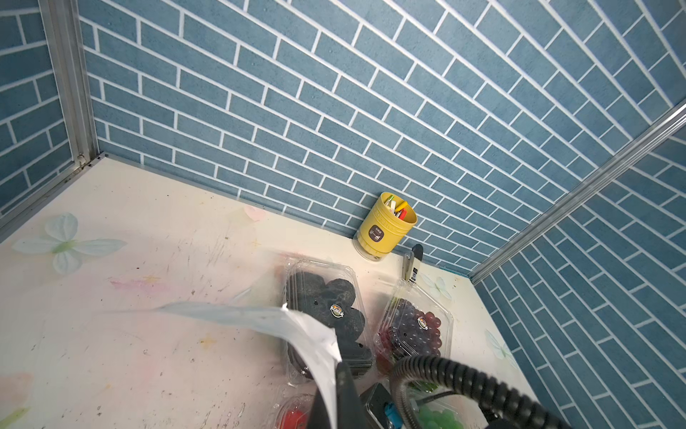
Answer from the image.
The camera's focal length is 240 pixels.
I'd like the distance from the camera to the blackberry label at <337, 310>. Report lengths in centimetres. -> 40.6
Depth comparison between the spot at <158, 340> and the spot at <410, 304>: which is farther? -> spot at <410, 304>
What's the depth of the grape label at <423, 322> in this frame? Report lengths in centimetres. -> 49.6
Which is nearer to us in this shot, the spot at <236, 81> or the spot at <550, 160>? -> spot at <236, 81>
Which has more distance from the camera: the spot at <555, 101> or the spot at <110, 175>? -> spot at <555, 101>
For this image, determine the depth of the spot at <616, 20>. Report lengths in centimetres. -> 47.2
